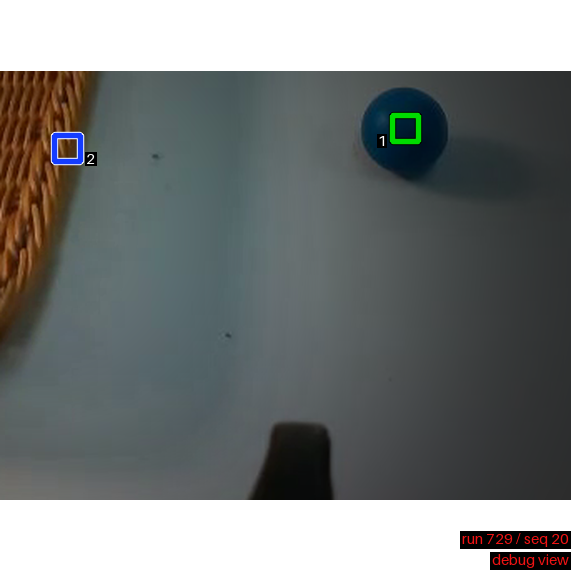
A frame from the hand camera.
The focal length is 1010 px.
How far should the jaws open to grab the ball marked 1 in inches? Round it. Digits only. 2
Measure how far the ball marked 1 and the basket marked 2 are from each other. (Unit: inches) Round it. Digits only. 6
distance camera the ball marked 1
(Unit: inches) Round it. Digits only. 20
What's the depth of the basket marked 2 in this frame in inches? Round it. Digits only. 19
